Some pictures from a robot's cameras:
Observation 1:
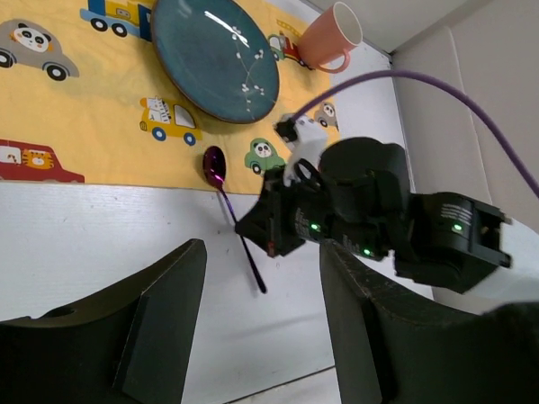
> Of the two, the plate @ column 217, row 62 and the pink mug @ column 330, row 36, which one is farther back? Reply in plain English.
The pink mug, by depth.
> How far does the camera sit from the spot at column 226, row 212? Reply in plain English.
48.1 centimeters or so.
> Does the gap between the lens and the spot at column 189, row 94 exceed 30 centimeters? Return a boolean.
true
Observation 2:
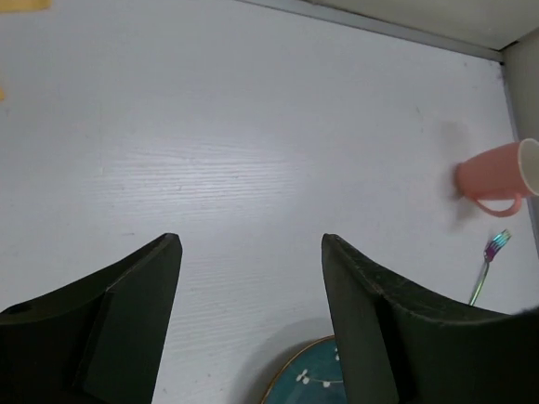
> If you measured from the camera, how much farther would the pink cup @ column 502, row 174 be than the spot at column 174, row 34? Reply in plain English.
About 12.4 centimeters further away.
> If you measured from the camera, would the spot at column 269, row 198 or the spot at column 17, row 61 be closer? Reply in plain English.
The closer one is the spot at column 17, row 61.
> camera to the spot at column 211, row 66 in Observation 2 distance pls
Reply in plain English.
About 40.6 centimeters.
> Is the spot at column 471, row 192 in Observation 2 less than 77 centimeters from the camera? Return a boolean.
true
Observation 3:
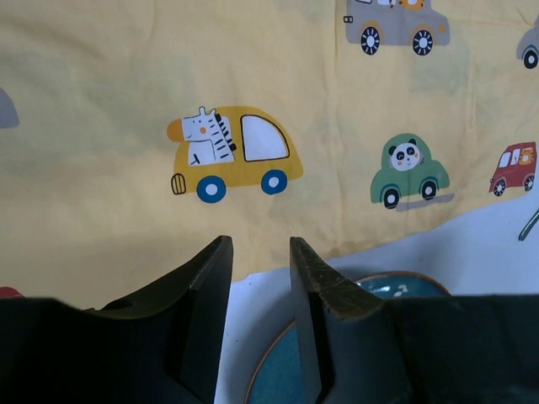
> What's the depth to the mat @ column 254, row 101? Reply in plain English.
About 20.8 centimeters.
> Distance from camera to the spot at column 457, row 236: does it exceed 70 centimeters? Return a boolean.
false
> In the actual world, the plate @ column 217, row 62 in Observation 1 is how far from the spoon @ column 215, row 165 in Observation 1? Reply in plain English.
Somewhere around 16.8 centimeters.
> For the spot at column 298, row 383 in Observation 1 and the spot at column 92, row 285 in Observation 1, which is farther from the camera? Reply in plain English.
I think the spot at column 298, row 383 in Observation 1.
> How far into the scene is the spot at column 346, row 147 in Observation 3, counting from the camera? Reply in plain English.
Roughly 24.9 centimeters from the viewpoint.
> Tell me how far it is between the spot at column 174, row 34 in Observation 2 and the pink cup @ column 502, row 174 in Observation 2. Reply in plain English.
47.2 centimeters or so.
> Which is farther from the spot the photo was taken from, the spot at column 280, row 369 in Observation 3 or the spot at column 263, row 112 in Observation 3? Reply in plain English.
The spot at column 280, row 369 in Observation 3 is more distant.
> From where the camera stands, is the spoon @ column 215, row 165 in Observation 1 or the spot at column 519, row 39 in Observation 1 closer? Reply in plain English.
The spoon @ column 215, row 165 in Observation 1 is in front.
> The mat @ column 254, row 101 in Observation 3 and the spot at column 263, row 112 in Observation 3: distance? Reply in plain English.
Just about 1.0 centimeters.
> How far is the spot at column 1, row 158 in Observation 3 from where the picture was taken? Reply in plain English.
About 15.9 centimeters from the camera.
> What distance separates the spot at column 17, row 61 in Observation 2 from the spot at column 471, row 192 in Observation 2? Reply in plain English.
Estimated: 60.7 centimeters.
